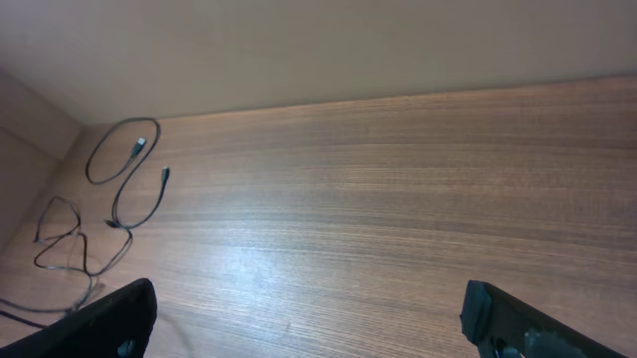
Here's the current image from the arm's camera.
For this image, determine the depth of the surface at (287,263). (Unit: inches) Around 17.9 in.
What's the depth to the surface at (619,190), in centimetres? Looks like 35.8 cm.
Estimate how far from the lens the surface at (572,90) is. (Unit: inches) The camera is 17.1 in from the surface at (572,90).
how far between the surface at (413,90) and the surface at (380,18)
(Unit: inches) They're about 5.6 in apart.
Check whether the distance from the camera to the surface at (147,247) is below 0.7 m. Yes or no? yes
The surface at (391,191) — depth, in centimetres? Estimated at 45.4 cm.
